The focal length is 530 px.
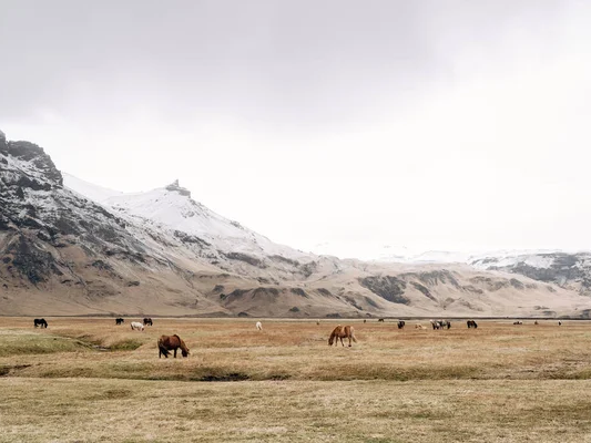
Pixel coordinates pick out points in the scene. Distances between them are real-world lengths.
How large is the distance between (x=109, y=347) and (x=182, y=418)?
46.1 m

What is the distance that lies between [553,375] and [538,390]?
7814 millimetres

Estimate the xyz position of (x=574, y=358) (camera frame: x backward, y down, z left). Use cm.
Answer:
(-4438, 1168, -2379)

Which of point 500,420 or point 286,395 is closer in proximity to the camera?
point 500,420

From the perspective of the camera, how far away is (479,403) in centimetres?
2644

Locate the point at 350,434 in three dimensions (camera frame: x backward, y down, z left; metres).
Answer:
(-21.40, 8.70, -2.26)

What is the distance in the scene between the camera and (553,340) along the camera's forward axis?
60.1m

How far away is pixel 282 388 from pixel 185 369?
11.5 meters

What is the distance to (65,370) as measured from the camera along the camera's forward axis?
40380 mm

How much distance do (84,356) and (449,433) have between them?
123 ft

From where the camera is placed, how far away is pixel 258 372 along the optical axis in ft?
129

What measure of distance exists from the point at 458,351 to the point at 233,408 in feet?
91.3

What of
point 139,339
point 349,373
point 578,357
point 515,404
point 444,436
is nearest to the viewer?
point 444,436

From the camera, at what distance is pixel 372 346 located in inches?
2194

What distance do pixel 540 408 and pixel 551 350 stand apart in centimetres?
2547

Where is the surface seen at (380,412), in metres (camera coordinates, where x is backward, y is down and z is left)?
(-25.25, 9.21, -4.11)

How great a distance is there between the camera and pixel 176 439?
68.7ft

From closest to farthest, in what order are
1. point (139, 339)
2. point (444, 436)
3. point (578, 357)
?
point (444, 436), point (578, 357), point (139, 339)

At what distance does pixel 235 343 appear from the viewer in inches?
2324

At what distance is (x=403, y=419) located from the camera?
78.7ft

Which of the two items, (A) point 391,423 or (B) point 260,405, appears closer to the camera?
(A) point 391,423

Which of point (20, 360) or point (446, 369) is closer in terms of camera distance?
point (446, 369)

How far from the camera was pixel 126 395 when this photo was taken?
31353 mm
